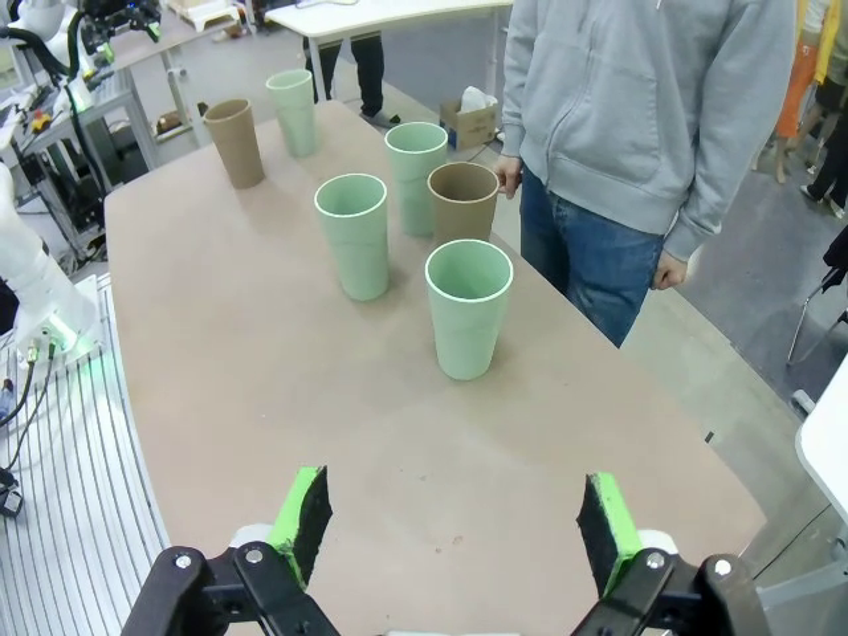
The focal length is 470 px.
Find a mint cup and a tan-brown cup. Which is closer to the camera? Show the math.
Mint cup: pixel (469, 272), depth: about 51.7 cm
Tan-brown cup: pixel (228, 119), depth: about 71.0 cm
Compare the depths: 51.7 < 71.0
Answer: mint cup
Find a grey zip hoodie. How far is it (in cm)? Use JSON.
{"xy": [643, 105], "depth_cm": 58.1}
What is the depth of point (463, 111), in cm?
240.7
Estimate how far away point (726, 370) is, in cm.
157.9
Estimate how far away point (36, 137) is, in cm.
159.8
